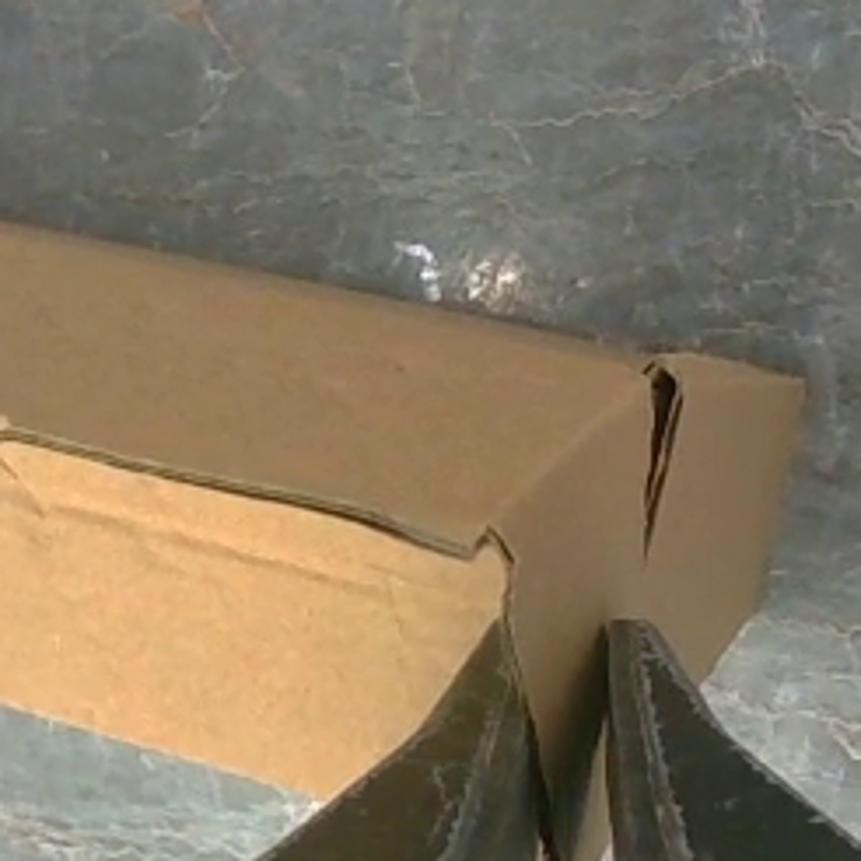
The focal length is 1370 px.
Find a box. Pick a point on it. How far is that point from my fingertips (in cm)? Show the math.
Where the fingertips would meet: at (574, 650), depth ≈ 14.9 cm
Box: at (152, 435), depth ≈ 15.4 cm
Ahead = object depth - fingertip depth = 15.4 - 14.9 = 0.5 cm
Right of the fingertips ≈ -4.8 cm
Down from the fingertips ≈ -2.3 cm
Straight-line distance = √(ahead² + right² + down²) = √(0.5² + (-4.8)² + (-2.3)²) = 5.3 cm
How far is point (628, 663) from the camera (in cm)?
13.9
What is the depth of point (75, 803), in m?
0.39
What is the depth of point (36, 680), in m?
0.18
